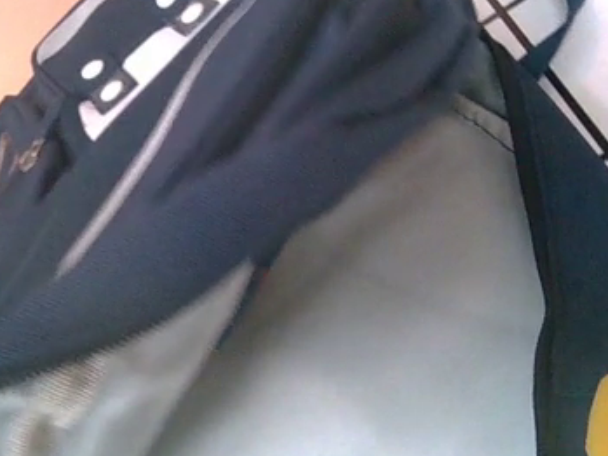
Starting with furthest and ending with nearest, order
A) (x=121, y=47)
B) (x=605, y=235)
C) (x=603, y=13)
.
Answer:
1. (x=121, y=47)
2. (x=603, y=13)
3. (x=605, y=235)

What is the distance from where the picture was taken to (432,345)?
0.907ft

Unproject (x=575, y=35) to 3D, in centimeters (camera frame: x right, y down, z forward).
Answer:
(12.1, -8.7, 31.4)

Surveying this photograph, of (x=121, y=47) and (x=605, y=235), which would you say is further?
(x=121, y=47)

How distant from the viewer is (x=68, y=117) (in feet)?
1.18

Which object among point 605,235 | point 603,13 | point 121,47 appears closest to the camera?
point 605,235

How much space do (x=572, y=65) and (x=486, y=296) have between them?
0.375ft

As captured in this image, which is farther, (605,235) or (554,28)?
(554,28)

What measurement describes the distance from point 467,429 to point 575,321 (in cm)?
6.3

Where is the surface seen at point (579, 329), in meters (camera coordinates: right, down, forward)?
(0.083, 0.030, 0.221)

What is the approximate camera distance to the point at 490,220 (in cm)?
28.2

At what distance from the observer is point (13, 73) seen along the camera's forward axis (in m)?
0.56

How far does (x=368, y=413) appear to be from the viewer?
0.909 ft

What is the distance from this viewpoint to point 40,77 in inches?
16.32

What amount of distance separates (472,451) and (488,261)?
0.07 meters

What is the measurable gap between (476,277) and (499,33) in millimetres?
131

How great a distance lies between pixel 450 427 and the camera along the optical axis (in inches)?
10.34

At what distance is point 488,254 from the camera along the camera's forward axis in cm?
27.9

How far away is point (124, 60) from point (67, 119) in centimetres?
4.6

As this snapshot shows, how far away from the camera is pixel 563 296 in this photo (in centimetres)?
22.3

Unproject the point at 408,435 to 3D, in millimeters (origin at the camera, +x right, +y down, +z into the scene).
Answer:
(38, 77, 268)

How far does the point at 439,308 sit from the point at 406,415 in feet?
0.14
